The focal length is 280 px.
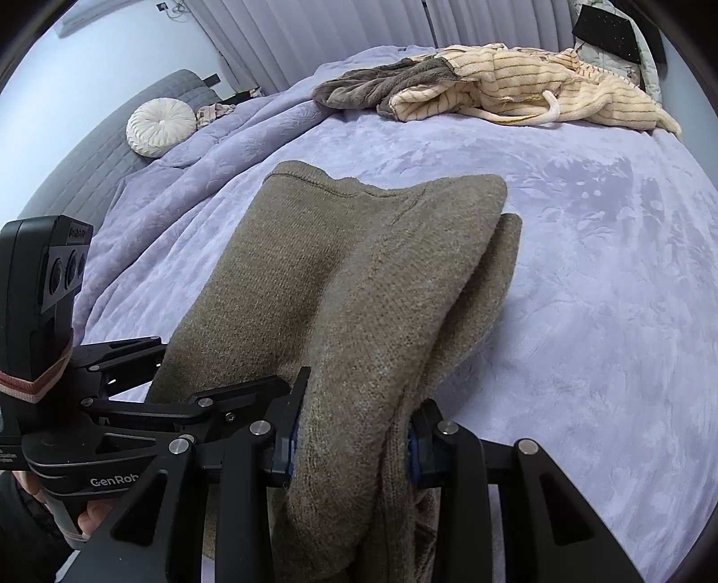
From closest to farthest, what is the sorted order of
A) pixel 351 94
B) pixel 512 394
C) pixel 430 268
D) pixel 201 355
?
pixel 430 268 → pixel 201 355 → pixel 512 394 → pixel 351 94

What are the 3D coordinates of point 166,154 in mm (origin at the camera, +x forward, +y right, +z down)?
(880, -818, -674)

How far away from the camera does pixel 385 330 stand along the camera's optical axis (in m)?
0.101

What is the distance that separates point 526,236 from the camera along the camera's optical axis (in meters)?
0.214

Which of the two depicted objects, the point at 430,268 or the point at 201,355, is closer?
the point at 430,268

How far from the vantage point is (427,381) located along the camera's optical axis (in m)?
0.102

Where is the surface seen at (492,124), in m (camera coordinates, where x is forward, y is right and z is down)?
(0.318, 0.218, -0.282)

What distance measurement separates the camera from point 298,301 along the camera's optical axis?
0.515 feet

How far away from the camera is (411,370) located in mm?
93

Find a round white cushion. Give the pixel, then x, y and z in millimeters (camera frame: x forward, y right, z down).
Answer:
(159, 121), at (846, -907, -880)

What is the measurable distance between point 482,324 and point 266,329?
0.109m

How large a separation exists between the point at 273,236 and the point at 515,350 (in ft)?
0.616

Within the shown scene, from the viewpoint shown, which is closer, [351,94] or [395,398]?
[395,398]

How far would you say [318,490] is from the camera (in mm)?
69

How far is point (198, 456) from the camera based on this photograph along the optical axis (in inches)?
2.69

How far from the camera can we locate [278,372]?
0.144 meters

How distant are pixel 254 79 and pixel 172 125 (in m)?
1.024

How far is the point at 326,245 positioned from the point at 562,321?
188mm
